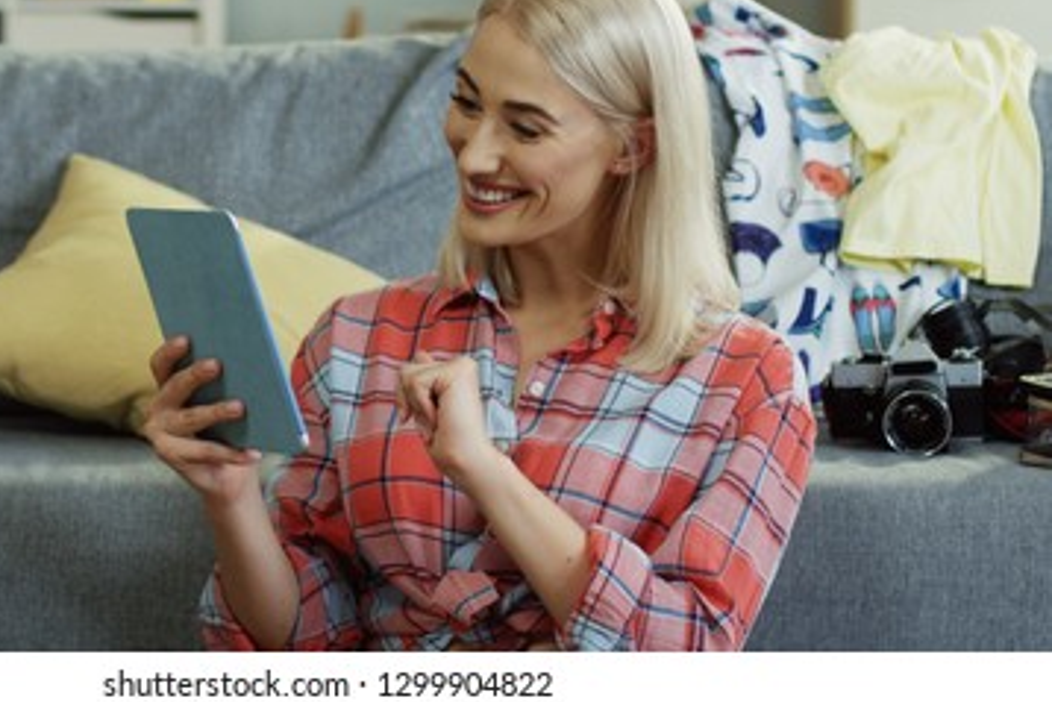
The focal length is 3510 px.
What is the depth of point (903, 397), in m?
3.65
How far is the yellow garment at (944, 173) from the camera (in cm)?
417.0
